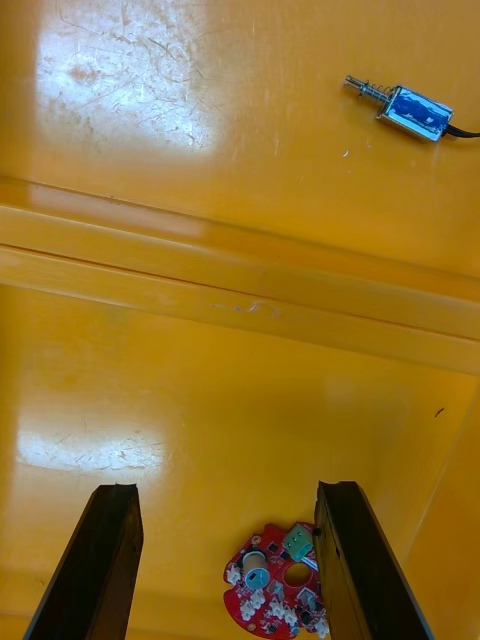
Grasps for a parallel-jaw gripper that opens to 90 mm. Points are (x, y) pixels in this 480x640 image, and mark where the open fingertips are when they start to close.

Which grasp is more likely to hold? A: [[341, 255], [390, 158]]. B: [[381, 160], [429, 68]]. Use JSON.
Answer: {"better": "B", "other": "misses"}

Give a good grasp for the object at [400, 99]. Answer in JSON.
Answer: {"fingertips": [[371, 144], [409, 68]]}

